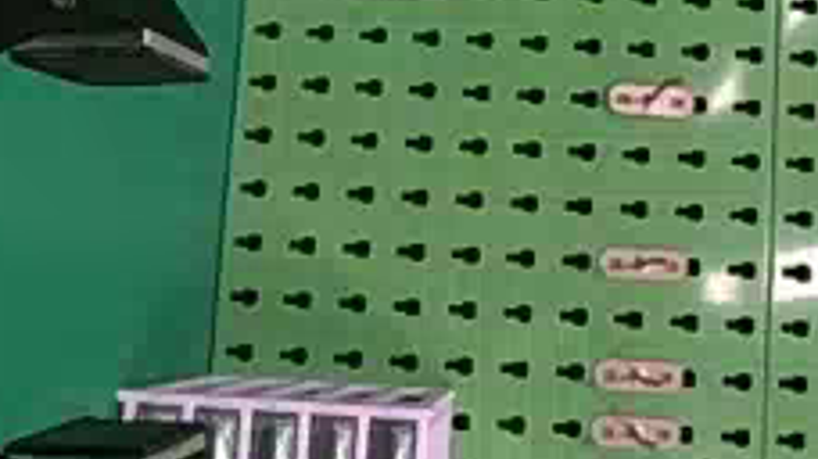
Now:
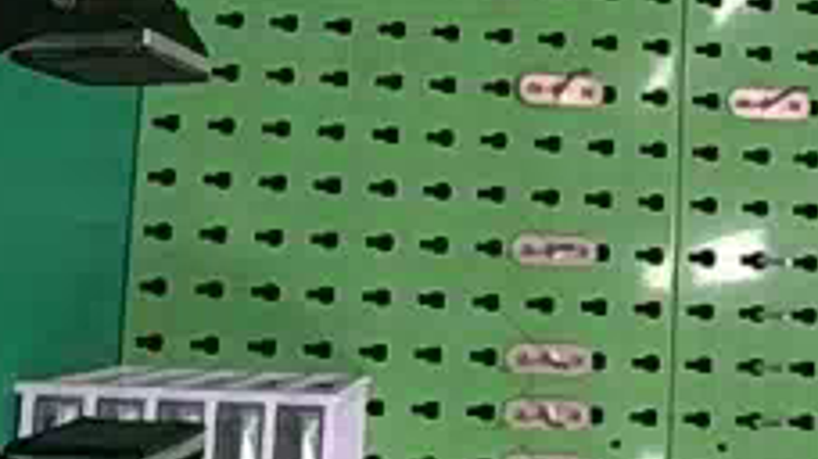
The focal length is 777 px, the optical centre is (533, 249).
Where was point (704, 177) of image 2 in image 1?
[800, 190]
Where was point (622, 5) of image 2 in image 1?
[713, 13]
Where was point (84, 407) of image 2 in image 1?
[182, 415]
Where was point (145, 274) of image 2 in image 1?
[235, 284]
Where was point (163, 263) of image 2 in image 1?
[251, 274]
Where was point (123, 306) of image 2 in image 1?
[214, 316]
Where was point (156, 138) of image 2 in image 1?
[247, 150]
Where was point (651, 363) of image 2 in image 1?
[743, 382]
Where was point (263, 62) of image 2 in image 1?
[352, 74]
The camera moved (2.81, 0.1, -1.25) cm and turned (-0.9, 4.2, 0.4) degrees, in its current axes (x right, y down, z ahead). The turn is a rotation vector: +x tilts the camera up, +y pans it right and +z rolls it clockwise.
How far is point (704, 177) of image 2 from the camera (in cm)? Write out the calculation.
Same point in image 1: (800, 190)
Lens distortion: small
With the camera's turn undone = (800, 190) rotated by (0.9, -4.2, -0.4) degrees = (738, 178)
Shift in x = 738 - 704 = 34 px
Pixels from centre = 738 - 533 = 205 px
Depth = (focal length * move right - pixels from centre * move ahead) / shift = (777 * 2.81 - 205 * (-1.25)) / 34 = (2183.37 - (-256.25)) / 34 = 2439.62 / 34 = 71.8 cm
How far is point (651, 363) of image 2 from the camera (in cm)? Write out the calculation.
Same point in image 1: (743, 382)
Lens distortion: small
With the camera's turn undone = (743, 382) rotated by (0.9, -4.2, -0.4) degrees = (683, 366)
Shift in x = 683 - 651 = 32 px
Pixels from centre = 683 - 533 = 150 px
Depth = (focal length * move right - pixels from centre * move ahead) / shift = (777 * 2.81 - 150 * (-1.25)) / 32 = (2183.37 - (-187.5)) / 32 = 2370.87 / 32 = 74.1 cm
